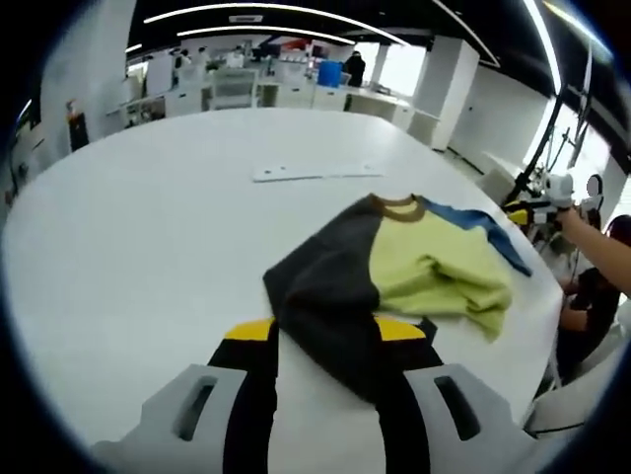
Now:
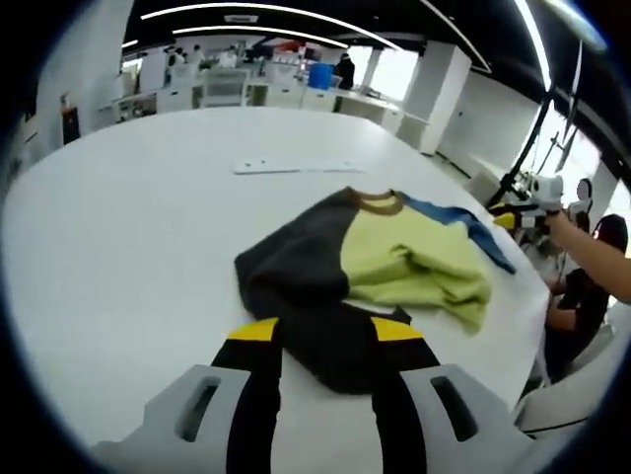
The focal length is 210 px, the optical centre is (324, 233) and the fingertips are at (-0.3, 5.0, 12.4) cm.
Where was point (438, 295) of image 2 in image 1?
[461, 304]
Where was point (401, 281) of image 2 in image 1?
[427, 292]
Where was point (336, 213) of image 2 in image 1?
[362, 222]
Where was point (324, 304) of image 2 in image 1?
[356, 318]
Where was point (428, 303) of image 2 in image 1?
[452, 312]
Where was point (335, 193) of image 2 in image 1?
[359, 200]
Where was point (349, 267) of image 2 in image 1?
[379, 280]
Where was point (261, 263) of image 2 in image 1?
[295, 278]
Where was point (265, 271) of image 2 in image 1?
[301, 288]
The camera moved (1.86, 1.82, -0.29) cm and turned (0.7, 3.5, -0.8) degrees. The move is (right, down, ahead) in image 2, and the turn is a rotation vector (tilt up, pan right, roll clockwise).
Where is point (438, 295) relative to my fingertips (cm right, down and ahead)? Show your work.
Same point in image 1: (461, 304)
Lens distortion: too large to triangulate
Depth by eye: about 22.4 cm
Right of the camera: about 14.2 cm
Down from the camera: about 7.7 cm
From the fingertips = (right, down, depth) - fingertips = (14.2, 7.7, 22.4) - (-0.3, 5.0, 12.4) = (14.5, 2.7, 10.0) cm
Would closing now pinch that exact spot? no
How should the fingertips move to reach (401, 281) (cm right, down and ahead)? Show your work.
Same point in image 1: (427, 292)
Lens distortion: too large to triangulate
Depth by eye: about 23.8 cm
Right of the camera: about 9.5 cm
Down from the camera: about 5.9 cm
From the fingertips = (right, down, depth) - fingertips = (9.5, 5.9, 23.8) - (-0.3, 5.0, 12.4) = (9.8, 0.9, 11.4) cm
Would closing now pinch that exact spot? no
